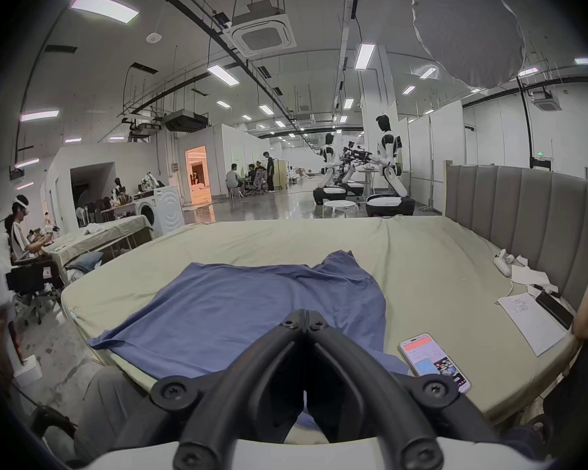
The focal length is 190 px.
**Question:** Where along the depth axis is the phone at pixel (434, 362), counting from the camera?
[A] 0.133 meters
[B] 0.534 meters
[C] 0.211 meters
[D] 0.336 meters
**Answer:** C

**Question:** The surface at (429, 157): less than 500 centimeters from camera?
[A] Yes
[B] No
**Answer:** A

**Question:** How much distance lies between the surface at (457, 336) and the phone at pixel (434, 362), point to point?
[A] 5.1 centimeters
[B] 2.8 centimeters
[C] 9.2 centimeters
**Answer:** C

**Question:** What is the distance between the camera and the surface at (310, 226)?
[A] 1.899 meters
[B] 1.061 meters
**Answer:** B

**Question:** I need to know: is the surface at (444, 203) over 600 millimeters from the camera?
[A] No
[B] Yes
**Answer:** B

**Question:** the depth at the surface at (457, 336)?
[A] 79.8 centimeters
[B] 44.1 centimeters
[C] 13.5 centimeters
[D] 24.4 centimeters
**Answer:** D

